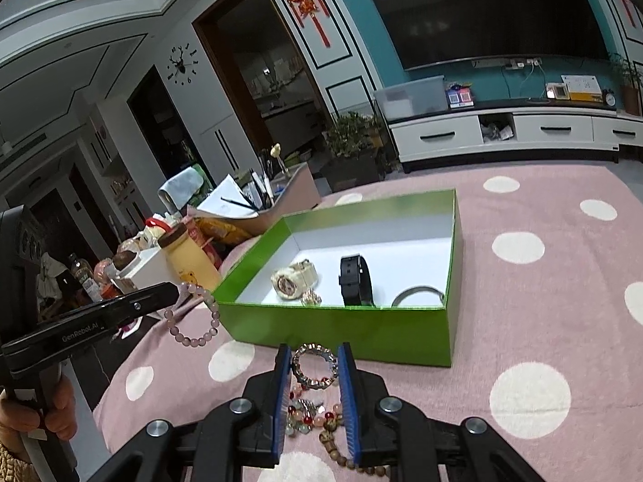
The physical width of the cream watch at 291,281 comes out to 42 mm.
In the real world, the longest dimension of the cream watch at 291,281 is about 61 mm.
As far as I can tell, the black watch at 355,279 is 274 mm from the camera.
As far as I can tell, the cream watch at 291,281 is 366 mm from the camera.
From the lens, the box at 408,239 is about 380 mm away.
